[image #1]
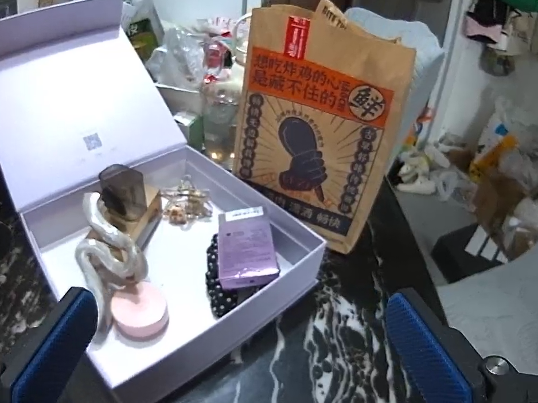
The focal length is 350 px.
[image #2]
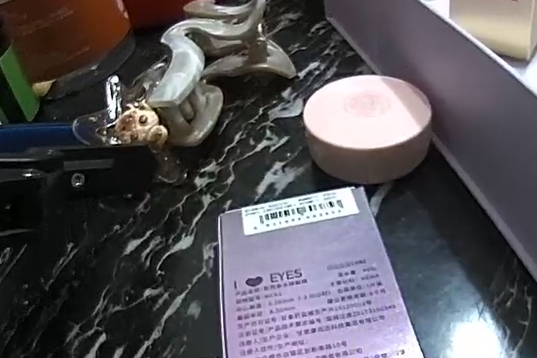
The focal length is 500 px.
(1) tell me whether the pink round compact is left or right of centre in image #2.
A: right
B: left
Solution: A
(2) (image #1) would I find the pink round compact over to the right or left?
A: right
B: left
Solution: B
